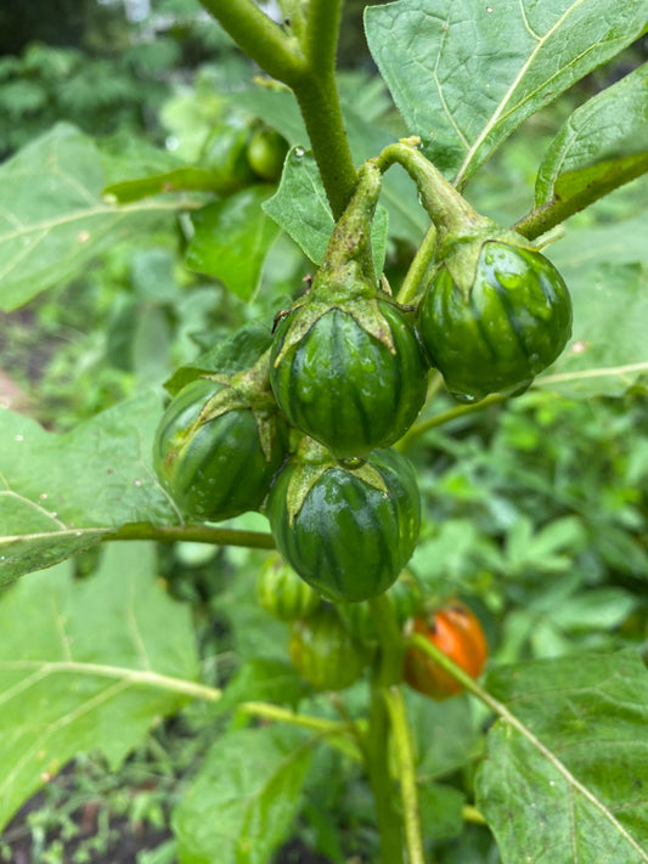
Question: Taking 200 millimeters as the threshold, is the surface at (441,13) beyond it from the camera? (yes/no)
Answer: Yes

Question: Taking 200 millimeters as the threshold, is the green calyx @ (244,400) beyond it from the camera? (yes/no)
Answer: Yes

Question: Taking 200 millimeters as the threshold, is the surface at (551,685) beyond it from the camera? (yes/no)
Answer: Yes

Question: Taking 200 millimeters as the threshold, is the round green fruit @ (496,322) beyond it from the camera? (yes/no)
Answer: Yes

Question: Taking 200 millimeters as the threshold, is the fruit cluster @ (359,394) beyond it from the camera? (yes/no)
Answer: Yes

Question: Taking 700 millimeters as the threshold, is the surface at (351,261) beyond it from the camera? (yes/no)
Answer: No

